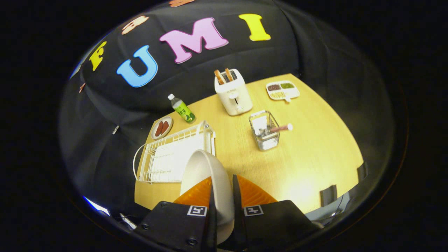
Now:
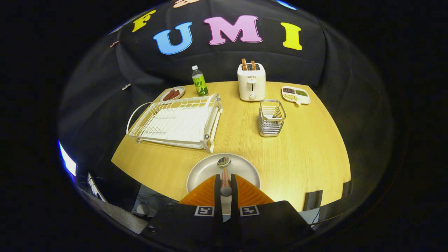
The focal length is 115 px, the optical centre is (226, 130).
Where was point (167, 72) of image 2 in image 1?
[148, 103]
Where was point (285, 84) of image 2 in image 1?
[267, 80]
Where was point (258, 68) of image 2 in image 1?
[235, 77]
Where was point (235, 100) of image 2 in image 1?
[224, 117]
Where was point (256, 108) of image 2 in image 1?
[247, 121]
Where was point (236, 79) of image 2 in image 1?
[216, 90]
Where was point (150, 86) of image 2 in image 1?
[138, 122]
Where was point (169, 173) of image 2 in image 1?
hidden
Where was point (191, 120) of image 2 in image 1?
[190, 151]
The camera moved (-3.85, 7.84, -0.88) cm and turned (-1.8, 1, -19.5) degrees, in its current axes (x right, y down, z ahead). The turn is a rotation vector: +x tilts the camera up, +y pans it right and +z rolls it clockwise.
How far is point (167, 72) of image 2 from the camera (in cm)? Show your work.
Match in image 1: (148, 103)
Lens distortion: too large to triangulate
Depth by eye ~ 74.0 cm
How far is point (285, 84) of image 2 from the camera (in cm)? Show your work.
Match in image 1: (267, 80)
Lens distortion: too large to triangulate
Depth by eye ~ 61.4 cm
